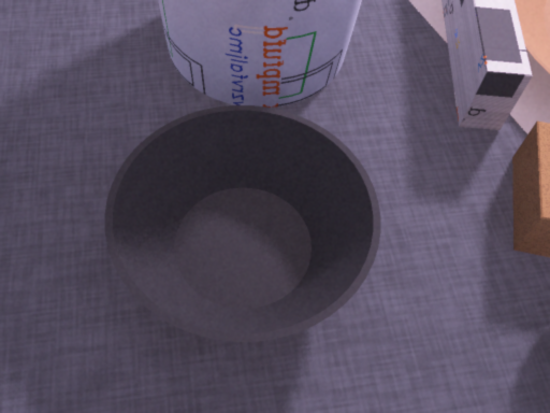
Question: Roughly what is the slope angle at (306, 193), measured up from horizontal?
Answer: Around 54 degrees.

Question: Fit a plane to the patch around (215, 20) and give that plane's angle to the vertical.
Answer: Around 2 degrees.

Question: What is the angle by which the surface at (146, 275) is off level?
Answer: Around 55 degrees.

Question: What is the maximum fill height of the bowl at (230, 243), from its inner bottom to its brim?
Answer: Around 3.8 centimetres.

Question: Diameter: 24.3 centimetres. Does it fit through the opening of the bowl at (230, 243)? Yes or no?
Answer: No.

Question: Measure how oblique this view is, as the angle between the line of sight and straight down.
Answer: Around 32 degrees.

